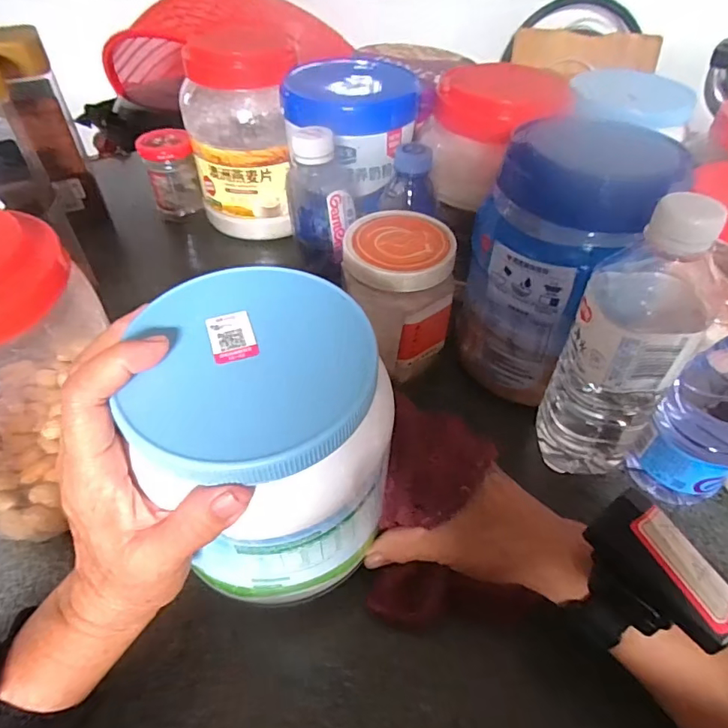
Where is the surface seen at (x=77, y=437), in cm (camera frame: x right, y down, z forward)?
(-11.8, 3.0, 20.4)

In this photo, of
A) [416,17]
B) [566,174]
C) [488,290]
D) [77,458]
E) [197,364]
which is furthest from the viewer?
[416,17]

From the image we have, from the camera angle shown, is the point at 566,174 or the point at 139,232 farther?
the point at 139,232

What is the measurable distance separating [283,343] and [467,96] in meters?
0.300

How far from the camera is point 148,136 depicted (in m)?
0.574

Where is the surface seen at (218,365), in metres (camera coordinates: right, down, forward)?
(-0.067, 0.001, 0.230)

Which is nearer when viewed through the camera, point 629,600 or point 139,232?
point 629,600

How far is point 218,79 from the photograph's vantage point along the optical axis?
49.8 cm

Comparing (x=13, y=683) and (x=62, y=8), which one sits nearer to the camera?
(x=13, y=683)

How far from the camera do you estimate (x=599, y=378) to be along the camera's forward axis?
307 mm

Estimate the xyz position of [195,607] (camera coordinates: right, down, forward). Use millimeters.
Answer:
(-108, 157, 320)

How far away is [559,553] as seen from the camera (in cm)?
27.3

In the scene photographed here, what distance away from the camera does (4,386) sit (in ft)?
0.836

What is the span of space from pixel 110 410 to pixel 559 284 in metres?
0.273

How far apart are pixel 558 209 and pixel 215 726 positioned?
0.381m

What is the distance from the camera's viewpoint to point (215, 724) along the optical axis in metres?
0.279

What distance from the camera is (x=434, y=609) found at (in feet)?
0.994

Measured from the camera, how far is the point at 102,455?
0.687ft

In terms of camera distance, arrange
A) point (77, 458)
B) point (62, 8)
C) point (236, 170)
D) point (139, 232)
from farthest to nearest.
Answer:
point (62, 8)
point (139, 232)
point (236, 170)
point (77, 458)

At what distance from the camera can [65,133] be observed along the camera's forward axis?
53.4cm

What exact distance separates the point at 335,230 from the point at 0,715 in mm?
352

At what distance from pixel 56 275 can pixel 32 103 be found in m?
0.349

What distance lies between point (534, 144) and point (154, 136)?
44.7cm
